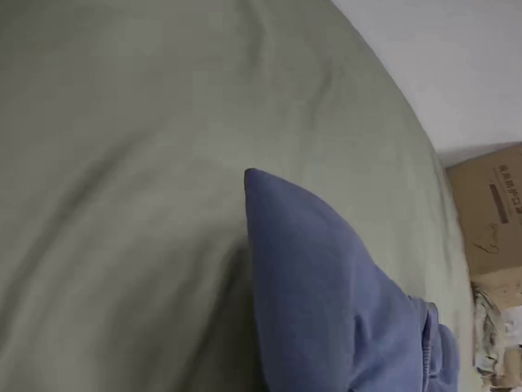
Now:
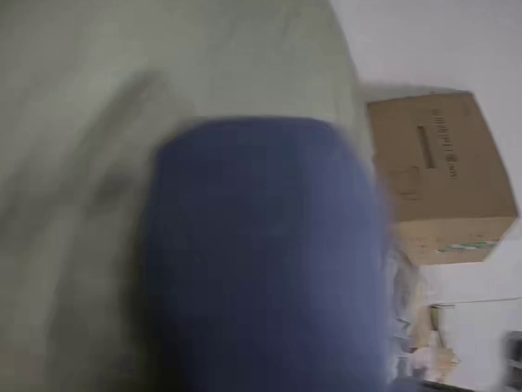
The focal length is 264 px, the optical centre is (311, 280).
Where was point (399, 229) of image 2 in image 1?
[484, 279]
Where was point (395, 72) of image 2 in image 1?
[463, 139]
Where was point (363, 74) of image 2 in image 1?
[438, 143]
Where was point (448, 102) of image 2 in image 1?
[511, 156]
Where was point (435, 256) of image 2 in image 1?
[517, 299]
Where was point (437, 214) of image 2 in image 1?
[513, 263]
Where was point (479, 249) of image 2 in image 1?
out of view
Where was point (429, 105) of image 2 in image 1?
[496, 162]
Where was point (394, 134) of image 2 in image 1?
[471, 195]
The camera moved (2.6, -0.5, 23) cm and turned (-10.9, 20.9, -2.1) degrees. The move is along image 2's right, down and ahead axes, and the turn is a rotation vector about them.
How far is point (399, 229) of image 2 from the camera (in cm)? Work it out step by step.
Match in image 1: (484, 279)
Lens distortion: too large to triangulate
Depth by eye ≈ 85.8 cm
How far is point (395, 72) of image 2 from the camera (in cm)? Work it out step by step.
Match in image 1: (463, 139)
Lens distortion: too large to triangulate
Depth by eye ≈ 79.0 cm
